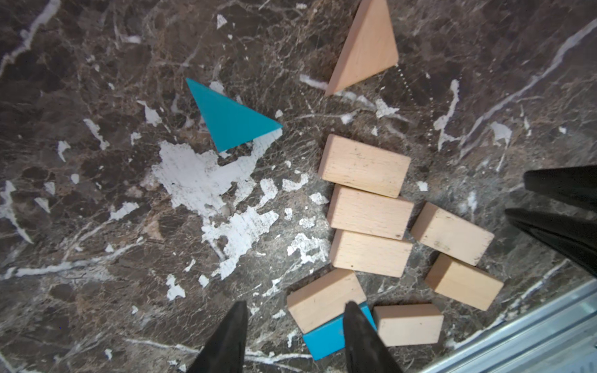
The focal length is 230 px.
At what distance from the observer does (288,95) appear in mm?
155

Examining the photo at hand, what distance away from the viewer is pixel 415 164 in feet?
0.589

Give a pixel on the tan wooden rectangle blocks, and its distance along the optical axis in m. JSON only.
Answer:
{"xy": [370, 214], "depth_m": 0.169}

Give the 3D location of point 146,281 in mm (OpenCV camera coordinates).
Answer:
(-119, 69, 175)

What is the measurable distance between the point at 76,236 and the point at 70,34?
124mm

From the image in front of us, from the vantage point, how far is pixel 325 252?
0.189 meters

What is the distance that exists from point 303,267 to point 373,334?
0.118 m

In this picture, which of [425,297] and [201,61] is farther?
[425,297]

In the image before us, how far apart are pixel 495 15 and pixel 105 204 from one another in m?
0.299

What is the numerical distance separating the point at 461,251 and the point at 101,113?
279 mm

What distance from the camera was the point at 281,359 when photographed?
21.1cm

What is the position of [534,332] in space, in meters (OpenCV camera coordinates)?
(0.249, 0.145, 0.243)

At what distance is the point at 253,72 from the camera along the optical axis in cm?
14.8

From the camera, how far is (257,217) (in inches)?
6.83

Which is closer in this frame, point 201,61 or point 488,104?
point 201,61

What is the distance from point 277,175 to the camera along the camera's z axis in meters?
0.168

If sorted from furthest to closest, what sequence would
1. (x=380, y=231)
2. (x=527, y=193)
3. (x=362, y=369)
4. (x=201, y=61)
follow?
(x=527, y=193) > (x=380, y=231) > (x=201, y=61) > (x=362, y=369)

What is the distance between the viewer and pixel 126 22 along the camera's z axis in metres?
0.133
